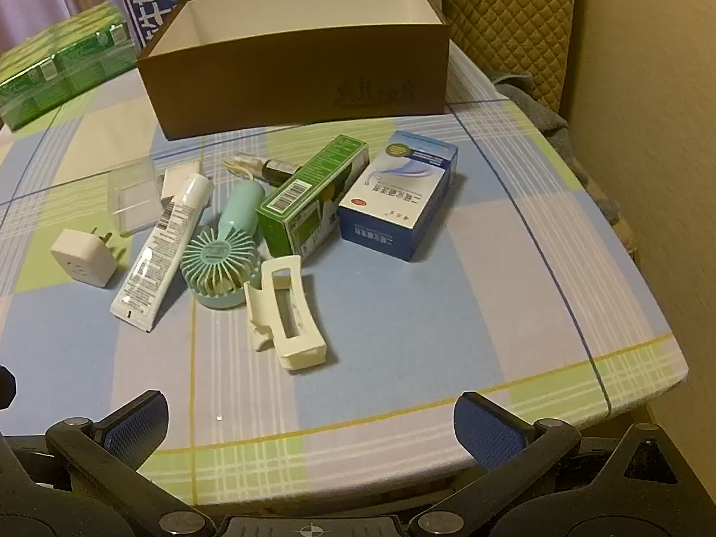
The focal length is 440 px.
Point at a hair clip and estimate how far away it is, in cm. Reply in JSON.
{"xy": [289, 318], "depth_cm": 32.0}
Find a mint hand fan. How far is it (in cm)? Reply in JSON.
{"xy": [218, 259], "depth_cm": 33.6}
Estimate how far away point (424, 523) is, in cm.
5.7
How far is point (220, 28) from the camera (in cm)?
59.6
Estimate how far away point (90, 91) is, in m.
0.64
